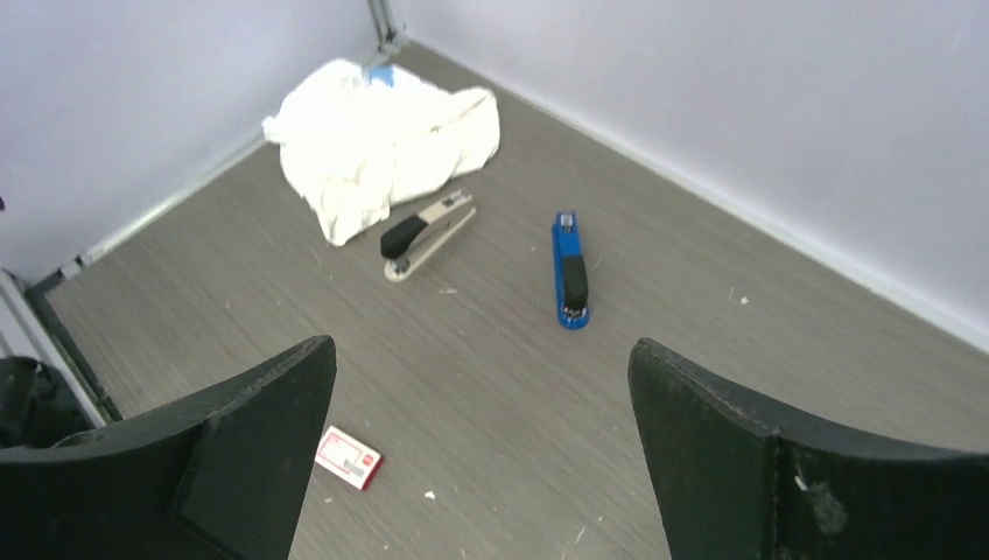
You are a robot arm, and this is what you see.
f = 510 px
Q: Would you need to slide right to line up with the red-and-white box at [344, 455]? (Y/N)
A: N
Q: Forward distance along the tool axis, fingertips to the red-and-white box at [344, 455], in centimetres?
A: 12.2cm
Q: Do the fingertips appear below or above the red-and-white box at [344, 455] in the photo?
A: above
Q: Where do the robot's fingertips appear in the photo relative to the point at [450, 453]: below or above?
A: above
